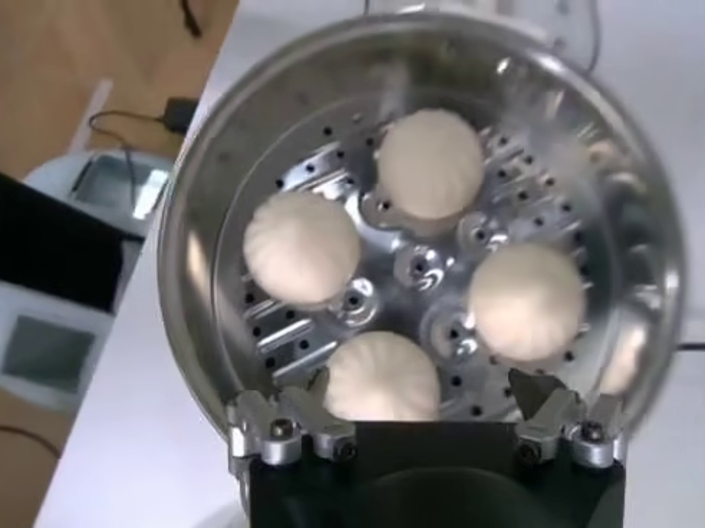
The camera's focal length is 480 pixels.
depth reading for the point at (341, 134) (metres) = 0.360
further back: the point at (206, 142) or the point at (56, 320) = point at (56, 320)
the point at (417, 231) depth (metres) = 0.336
the point at (297, 296) camera depth (metres) = 0.307
the point at (493, 73) depth value (metres) = 0.326
